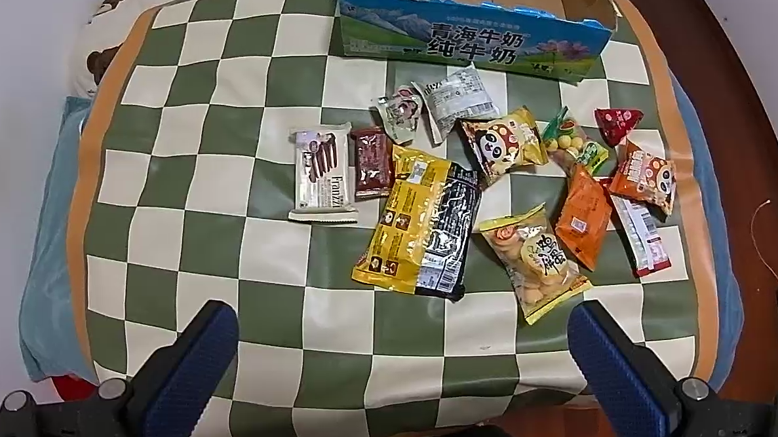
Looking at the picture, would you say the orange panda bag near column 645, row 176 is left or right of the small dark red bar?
right

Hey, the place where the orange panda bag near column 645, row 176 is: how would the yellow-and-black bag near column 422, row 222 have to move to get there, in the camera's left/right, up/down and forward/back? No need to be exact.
right: 288 mm / up: 52 mm / forward: 10 mm

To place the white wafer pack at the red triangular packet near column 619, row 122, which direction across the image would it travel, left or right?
right

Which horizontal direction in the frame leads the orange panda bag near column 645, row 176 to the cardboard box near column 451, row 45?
left

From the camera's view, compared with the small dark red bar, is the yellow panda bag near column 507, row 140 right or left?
right

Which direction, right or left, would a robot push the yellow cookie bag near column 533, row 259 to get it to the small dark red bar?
left

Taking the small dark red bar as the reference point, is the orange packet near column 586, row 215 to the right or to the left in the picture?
right

